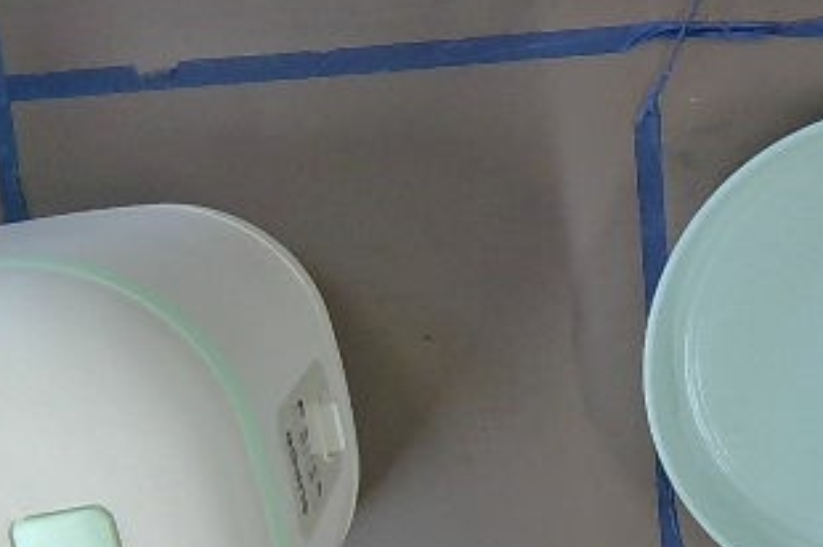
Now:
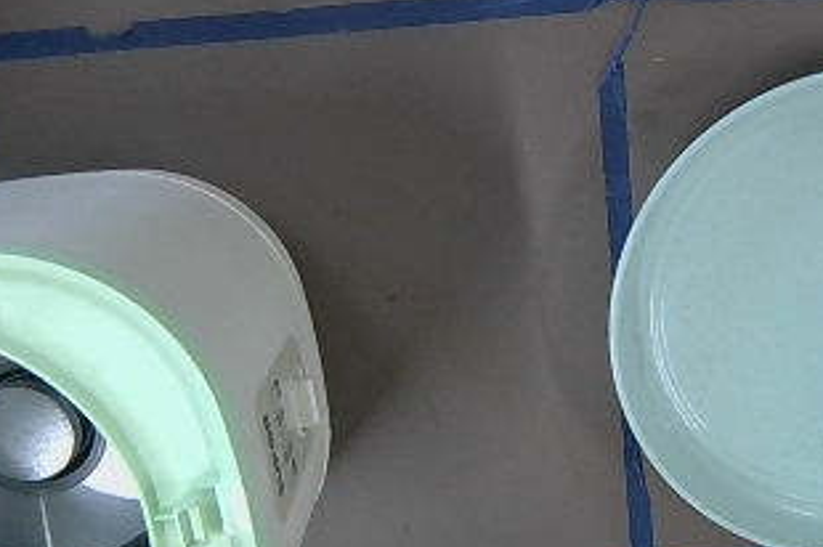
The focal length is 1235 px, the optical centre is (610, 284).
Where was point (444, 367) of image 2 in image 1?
[477, 408]
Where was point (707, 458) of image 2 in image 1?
[742, 503]
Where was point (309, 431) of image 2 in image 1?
[335, 456]
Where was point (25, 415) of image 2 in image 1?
hidden
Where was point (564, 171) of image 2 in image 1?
[599, 210]
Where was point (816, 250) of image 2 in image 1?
out of view
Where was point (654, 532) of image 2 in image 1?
out of view
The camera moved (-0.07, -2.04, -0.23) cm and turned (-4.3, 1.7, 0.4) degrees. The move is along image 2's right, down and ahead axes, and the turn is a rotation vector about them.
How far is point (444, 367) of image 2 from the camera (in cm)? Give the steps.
In image 1: (477, 408)
Lens distortion: small
Corrected for the turn = (477, 408) rotated by (4.3, -1.7, -0.4) degrees = (441, 316)
Parallax in y = 316 − 367 = -51 px
Pixels from centre = 316 − 284 = 32 px
Depth = (focal length × move down − pixels from centre × move ahead) / parallax = (1235 × (-2.04) − 32 × (-0.23)) / (-51) = (-2519.4 − (-7.36)) / (-51) = -2512.04 / (-51) = 49.3 cm
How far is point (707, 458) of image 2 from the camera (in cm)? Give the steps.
In image 1: (742, 503)
Lens distortion: small
Corrected for the turn = (742, 503) rotated by (4.3, -1.7, -0.4) degrees = (705, 407)
Parallax in y = 407 − 458 = -51 px
Pixels from centre = 407 − 284 = 123 px
Depth = (focal length × move down − pixels from centre × move ahead) / parallax = (1235 × (-2.04) − 123 × (-0.23)) / (-51) = (-2519.4 − (-28.29)) / (-51) = -2491.11 / (-51) = 48.8 cm
